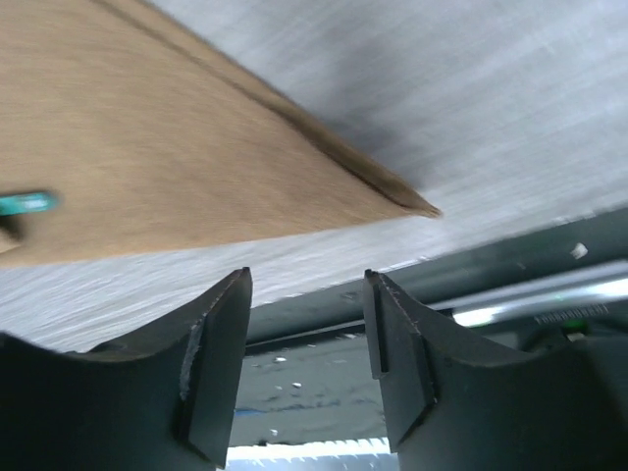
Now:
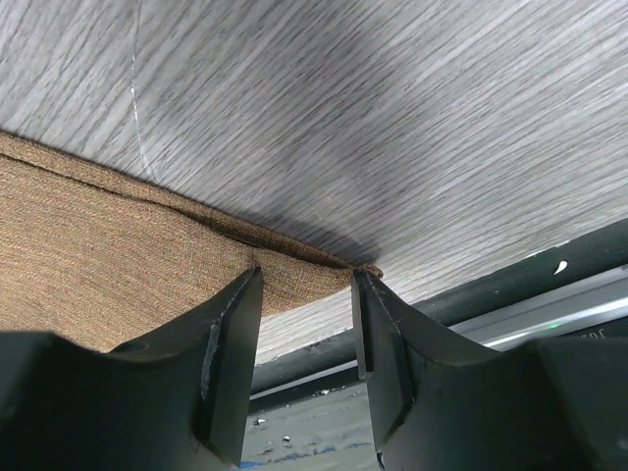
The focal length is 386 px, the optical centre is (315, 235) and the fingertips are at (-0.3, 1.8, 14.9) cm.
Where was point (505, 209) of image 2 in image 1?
[549, 171]
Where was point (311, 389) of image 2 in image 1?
[336, 333]
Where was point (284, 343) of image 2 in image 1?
[321, 277]
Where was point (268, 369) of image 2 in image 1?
[300, 310]
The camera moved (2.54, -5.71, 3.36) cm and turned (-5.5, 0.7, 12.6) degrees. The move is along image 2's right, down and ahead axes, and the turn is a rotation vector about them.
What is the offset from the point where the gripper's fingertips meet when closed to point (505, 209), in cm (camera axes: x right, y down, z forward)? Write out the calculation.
In image 1: (549, 171)
Lens distortion: small
With the camera's turn undone = (549, 171) rotated by (5.5, -0.7, -12.6) degrees = (525, 83)
Shift in y = 83 - 209 = -126 px
Pixels from centre = 83 - 235 = -152 px
Depth = (focal length * move down - pixels from centre * move ahead) / shift = (386 * (-5.71) - (-152) * 3.36) / (-126) = (-2204.06 - (-510.72)) / (-126) = -1693.34 / (-126) = 13.4 cm
Right of the camera = (x - centre x) * depth / focal length = (505 - 315) * 13.4 / 386 = 6.6 cm
Down from the camera = (y - centre y) * depth / focal length = (209 - 235) * 13.4 / 386 = -0.9 cm
From the fingertips = (right, down, depth) - fingertips = (6.6, -0.9, 13.4) - (-0.3, 1.8, 14.9) = (6.9, -2.7, -1.5) cm
Would closing now pinch that exact spot? no
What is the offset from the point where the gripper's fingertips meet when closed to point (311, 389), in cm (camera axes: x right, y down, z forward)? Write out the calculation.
In image 1: (336, 333)
Lens distortion: small
With the camera's turn undone = (336, 333) rotated by (5.5, -0.7, -12.6) degrees = (347, 288)
Shift in y = 288 - 389 = -101 px
Pixels from centre = 288 - 235 = 53 px
Depth = (focal length * move down - pixels from centre * move ahead) / shift = (386 * (-5.71) - 53 * 3.36) / (-101) = (-2204.06 - 178.08) / (-101) = -2382.14 / (-101) = 23.6 cm
Right of the camera = (x - centre x) * depth / focal length = (311 - 315) * 23.6 / 386 = -0.2 cm
Down from the camera = (y - centre y) * depth / focal length = (389 - 235) * 23.6 / 386 = 9.4 cm
From the fingertips = (right, down, depth) - fingertips = (-0.2, 9.4, 23.6) - (-0.3, 1.8, 14.9) = (0.1, 7.6, 8.7) cm
Would closing now pinch that exact spot? no
